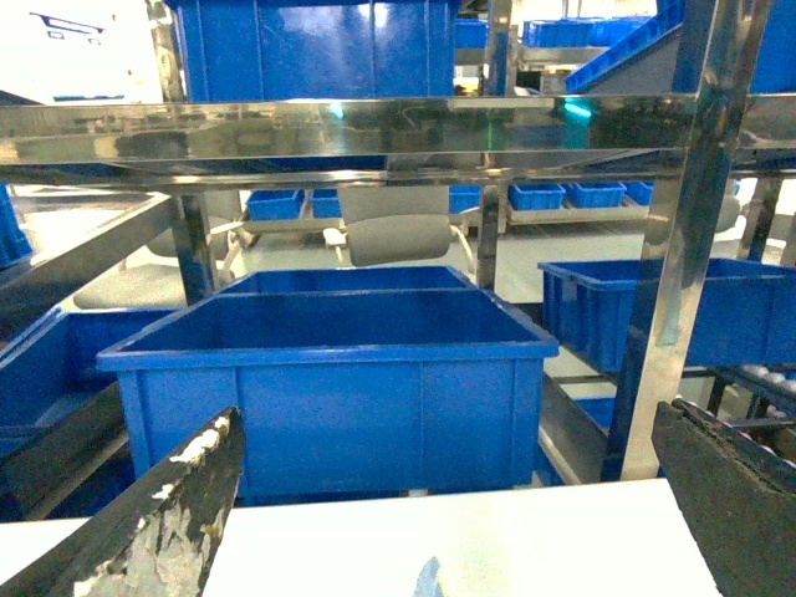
How much farther forward along the gripper's axis is the large blue crate at <411, 388> than the fingertips in cm? Roughly is fine. Leave out the unit. Answer: 33
